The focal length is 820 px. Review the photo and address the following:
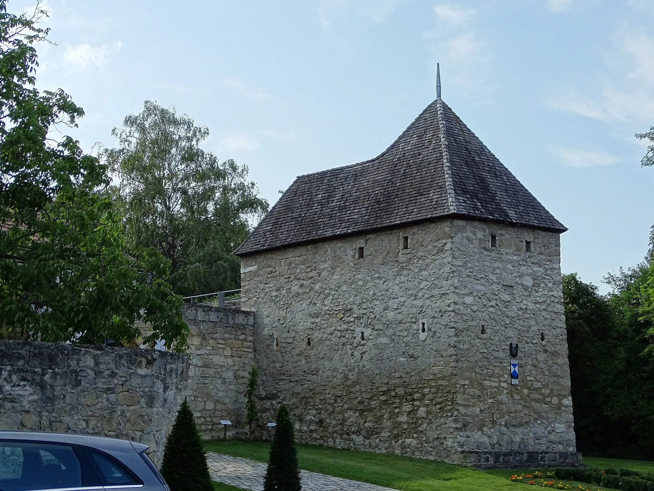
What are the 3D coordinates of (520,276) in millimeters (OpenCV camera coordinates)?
(4585, 745, 19516)

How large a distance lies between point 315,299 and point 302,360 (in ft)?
5.36

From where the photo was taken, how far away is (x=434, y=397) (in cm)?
1848

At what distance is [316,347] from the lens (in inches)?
835

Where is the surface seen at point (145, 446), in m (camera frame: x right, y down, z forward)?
(-1.45, 1.61, 6.59)

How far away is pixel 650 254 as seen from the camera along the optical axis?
31.2 metres

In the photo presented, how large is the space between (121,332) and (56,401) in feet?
7.16

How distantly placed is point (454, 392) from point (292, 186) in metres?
9.04

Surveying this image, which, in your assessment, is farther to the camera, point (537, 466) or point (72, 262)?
point (537, 466)

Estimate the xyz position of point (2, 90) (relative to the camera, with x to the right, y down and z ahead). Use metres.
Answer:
(-4.75, -2.27, 12.09)

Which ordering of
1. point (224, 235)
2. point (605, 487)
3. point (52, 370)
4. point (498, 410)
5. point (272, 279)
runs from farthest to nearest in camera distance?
point (224, 235)
point (272, 279)
point (498, 410)
point (605, 487)
point (52, 370)

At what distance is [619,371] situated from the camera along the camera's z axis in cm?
2425

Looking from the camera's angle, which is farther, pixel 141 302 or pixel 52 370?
pixel 141 302

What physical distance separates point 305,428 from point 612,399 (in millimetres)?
9337

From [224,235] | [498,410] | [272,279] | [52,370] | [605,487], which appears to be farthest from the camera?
[224,235]

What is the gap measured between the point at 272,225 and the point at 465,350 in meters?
7.34

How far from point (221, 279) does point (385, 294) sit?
56.0ft

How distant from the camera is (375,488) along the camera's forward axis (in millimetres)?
13758

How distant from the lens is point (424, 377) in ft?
61.6

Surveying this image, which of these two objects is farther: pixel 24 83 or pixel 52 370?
pixel 24 83

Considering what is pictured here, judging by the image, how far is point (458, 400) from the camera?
18.0 m

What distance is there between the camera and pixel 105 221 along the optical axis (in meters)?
13.2

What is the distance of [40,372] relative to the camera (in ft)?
32.5
